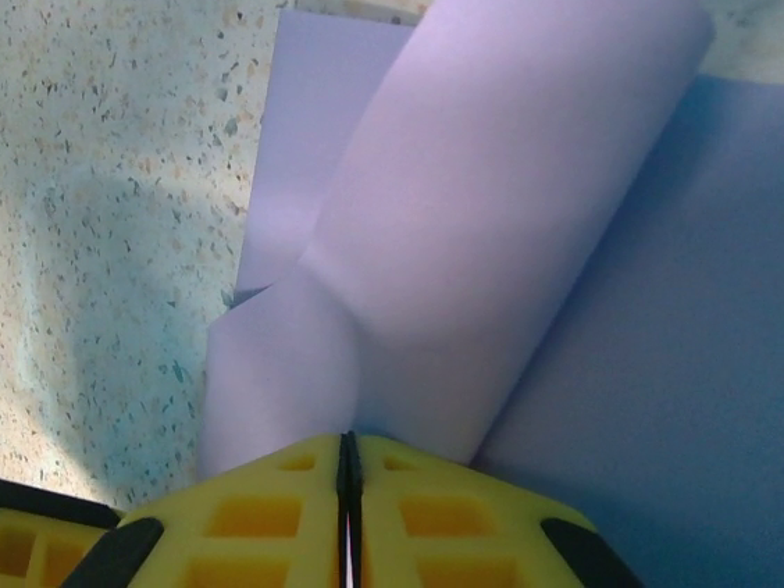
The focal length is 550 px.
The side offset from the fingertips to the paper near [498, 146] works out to 2 cm to the right.
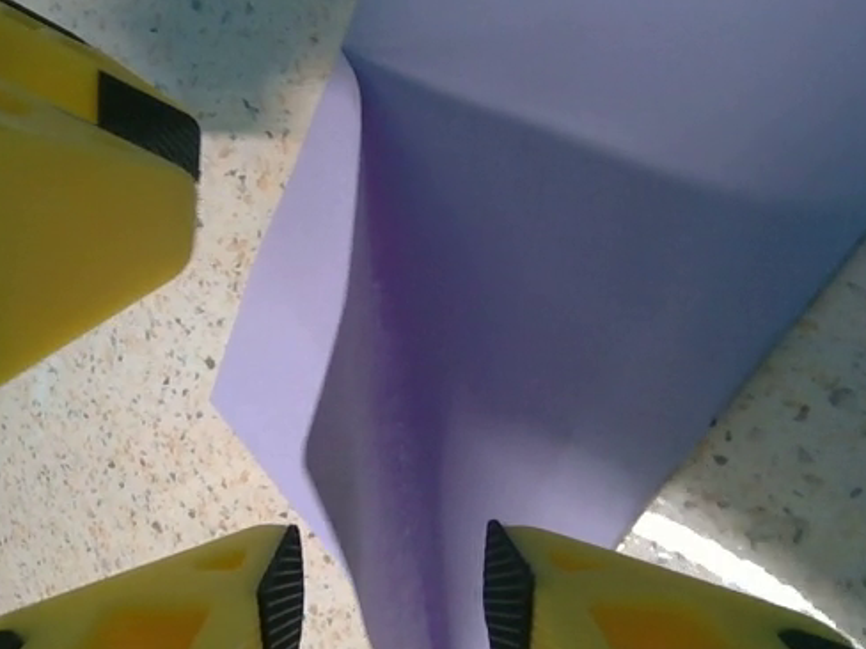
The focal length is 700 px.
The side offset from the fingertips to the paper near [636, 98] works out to 4 cm to the right.
